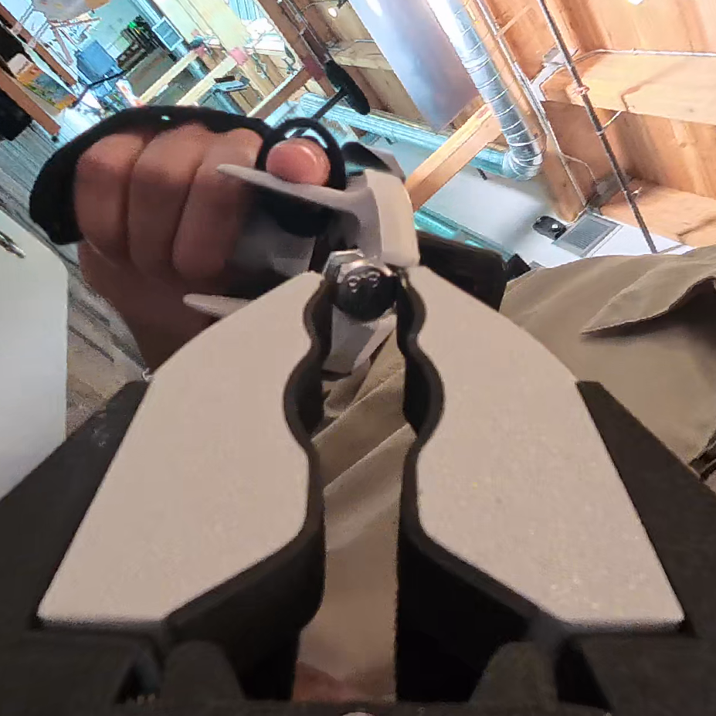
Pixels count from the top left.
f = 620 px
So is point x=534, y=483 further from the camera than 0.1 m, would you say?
no
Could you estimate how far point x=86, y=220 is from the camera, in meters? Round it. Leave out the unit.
0.23
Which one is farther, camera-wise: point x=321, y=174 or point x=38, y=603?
point x=321, y=174
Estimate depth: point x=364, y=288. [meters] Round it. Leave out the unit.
0.13
